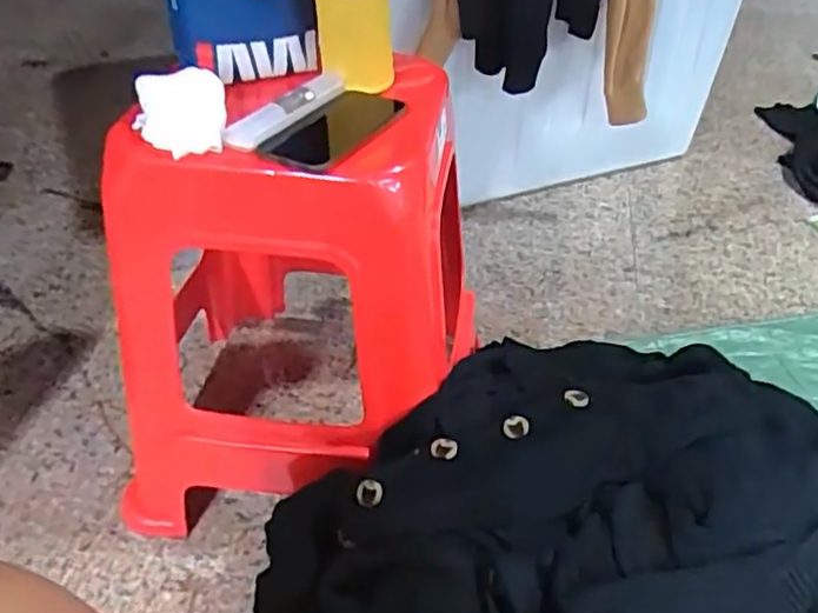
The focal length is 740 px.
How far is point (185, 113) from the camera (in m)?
0.656
